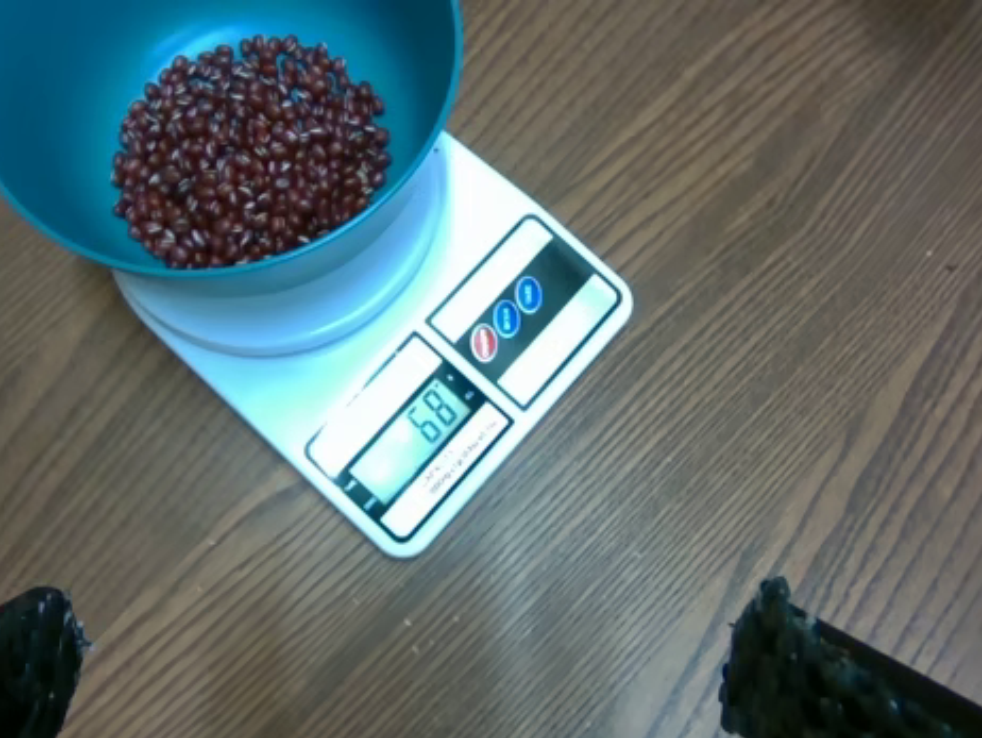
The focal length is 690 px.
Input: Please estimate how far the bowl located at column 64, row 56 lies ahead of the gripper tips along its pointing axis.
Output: Roughly 22.3cm ahead of the tips.
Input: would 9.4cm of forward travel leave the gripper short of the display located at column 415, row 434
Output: Yes
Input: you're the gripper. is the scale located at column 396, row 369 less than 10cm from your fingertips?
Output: No
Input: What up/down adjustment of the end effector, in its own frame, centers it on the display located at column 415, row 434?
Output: You'd move 6.8cm down.
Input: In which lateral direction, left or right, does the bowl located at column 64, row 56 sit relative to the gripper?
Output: I'd say left.
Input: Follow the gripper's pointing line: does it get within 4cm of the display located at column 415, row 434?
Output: No
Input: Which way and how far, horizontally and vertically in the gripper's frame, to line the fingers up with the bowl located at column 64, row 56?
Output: The sideways and vertical offset from the gripper's axis to the bowl located at column 64, row 56 is 13.6cm left and 7.0cm up.
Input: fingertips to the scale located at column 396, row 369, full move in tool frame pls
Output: Move the gripper 0.8cm left, 4.6cm down and 18.5cm forward.
